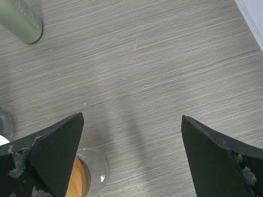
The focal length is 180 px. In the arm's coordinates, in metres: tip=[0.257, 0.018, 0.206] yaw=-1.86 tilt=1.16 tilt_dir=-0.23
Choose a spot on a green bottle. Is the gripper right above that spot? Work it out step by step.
Green bottle: at (12, 18)
Where the gripper would land: (145, 135)
Error right in the image ≈ -0.242 m
Error up in the image ≈ 0.212 m
Image right, in the arm's axes = (cos(yaw), sin(yaw)) = (cos(-1.86), sin(-1.86)) = (-0.285, -0.958)
Image up, in the arm's axes = (-sin(yaw), cos(yaw)) = (0.958, -0.285)
Move = error right × image right + error up × image up = -0.242 × (-0.285, -0.958) + 0.212 × (0.958, -0.285) = (0.272, 0.171) m
Target = tip + move = (0.257, 0.018) + (0.272, 0.171) = (0.529, 0.189) m
Length of the move = √(0.272² + 0.171²) = 0.321 m
Lined up (within 0.02 m)? 0.321 ≥ 0.02, so no
